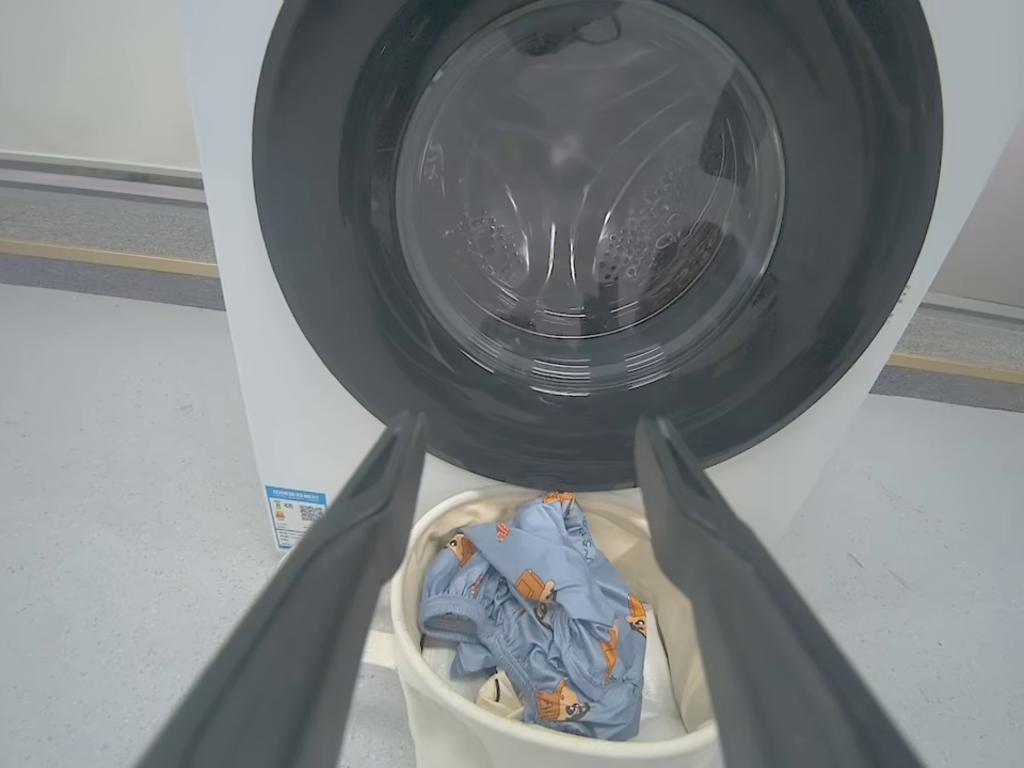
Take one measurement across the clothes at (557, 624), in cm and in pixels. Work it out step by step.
Physical size ~ 16.1 cm
Opposite edges: (480, 672), (625, 583)
Size in pixels = sqrt((625 - 480)**2 + (672 - 583)**2) = 170 px
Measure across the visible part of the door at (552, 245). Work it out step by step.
Physical size ~ 49.3 cm
Opposite edges: (266, 245), (921, 245)
Size in pixels = 921 - 266 = 655 px
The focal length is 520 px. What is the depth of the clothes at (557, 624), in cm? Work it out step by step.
Depth = focal length * physical size / size in pixels = 520 * 16.1 / 170 = 49.2 cm
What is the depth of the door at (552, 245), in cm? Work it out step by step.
Depth = focal length * physical size / size in pixels = 520 * 49.3 / 655 = 39.1 cm
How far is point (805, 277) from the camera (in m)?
0.413
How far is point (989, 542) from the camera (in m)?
0.876
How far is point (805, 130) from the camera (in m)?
0.359
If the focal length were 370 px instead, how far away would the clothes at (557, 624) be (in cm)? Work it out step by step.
Depth = focal length * physical size / size in pixels = 370 * 16.1 / 170 = 35.0 cm
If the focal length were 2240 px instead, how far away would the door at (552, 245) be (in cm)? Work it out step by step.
Depth = focal length * physical size / size in pixels = 2240 * 49.3 / 655 = 168.6 cm
